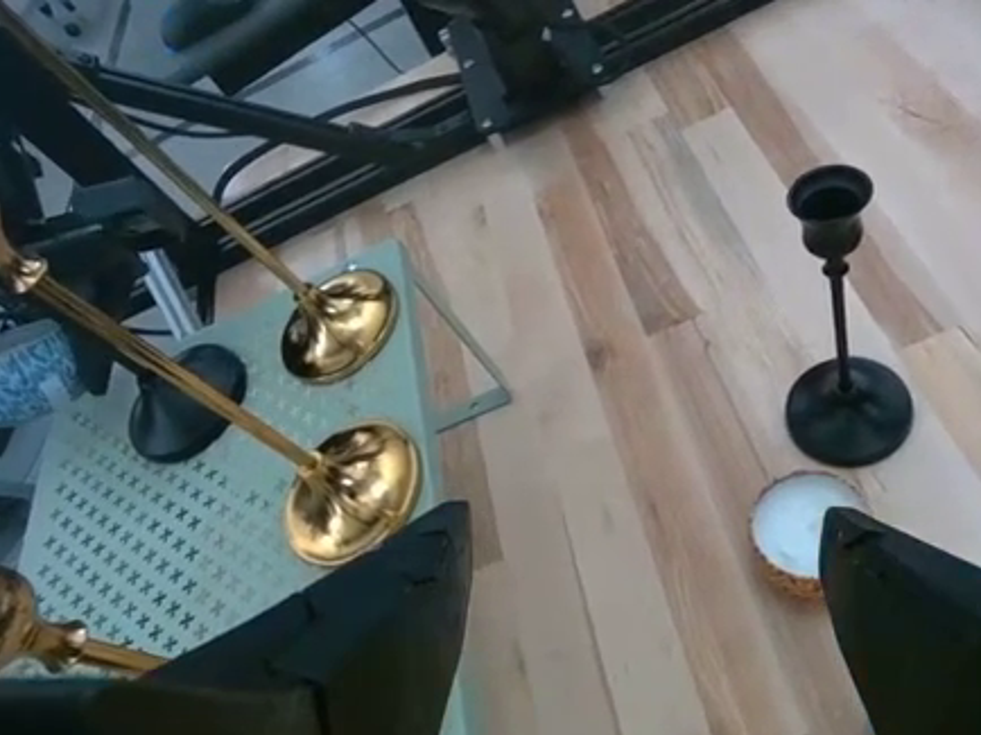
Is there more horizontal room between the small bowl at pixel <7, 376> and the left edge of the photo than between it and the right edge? no
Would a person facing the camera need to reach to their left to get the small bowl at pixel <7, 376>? no
